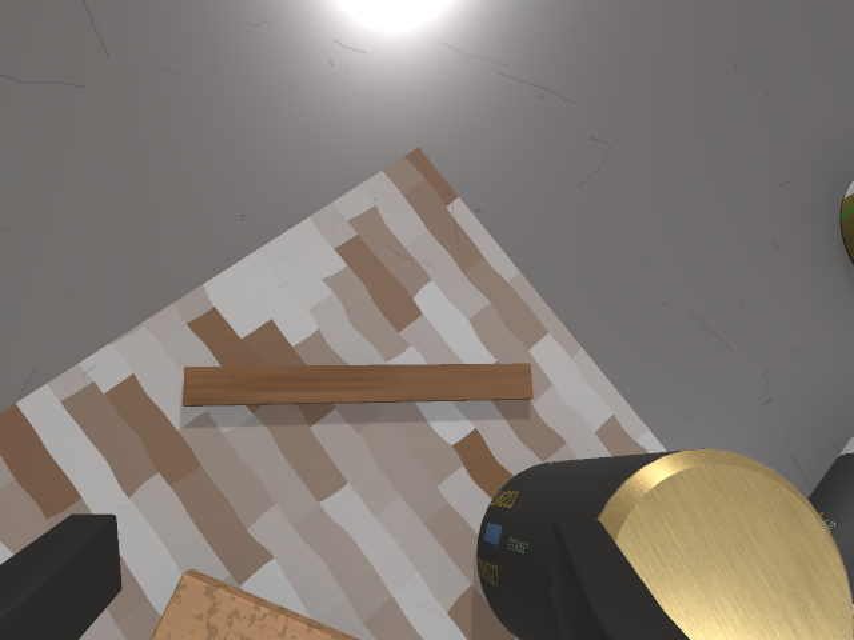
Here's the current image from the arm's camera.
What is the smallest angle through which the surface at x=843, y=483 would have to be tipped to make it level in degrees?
75
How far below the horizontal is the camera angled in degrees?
72
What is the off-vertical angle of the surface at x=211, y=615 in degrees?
90
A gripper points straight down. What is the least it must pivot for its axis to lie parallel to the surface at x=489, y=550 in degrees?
0
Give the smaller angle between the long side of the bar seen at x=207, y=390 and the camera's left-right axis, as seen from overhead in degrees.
2
